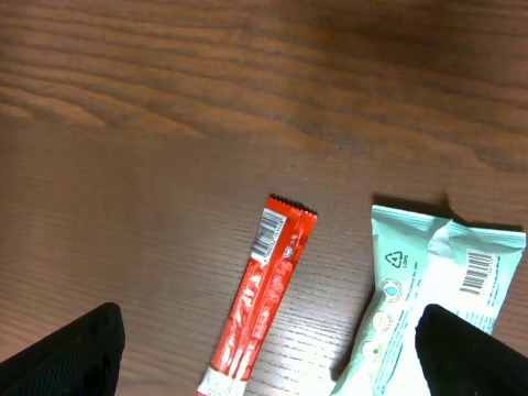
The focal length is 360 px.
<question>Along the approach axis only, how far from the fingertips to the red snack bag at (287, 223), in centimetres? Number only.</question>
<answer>12.5</answer>
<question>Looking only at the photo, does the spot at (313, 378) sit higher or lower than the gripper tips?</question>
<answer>Lower</answer>
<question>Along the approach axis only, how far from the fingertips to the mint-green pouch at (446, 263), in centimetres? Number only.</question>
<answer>8.8</answer>
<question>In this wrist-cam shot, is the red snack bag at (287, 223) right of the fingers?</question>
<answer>Yes</answer>
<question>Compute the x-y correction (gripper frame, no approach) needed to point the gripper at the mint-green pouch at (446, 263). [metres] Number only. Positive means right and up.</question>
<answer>+0.098, -0.045</answer>
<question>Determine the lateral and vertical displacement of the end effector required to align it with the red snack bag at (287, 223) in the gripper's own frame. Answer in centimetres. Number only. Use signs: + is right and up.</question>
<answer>+1.4, -4.1</answer>
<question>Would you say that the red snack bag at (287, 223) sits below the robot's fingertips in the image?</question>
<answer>No</answer>
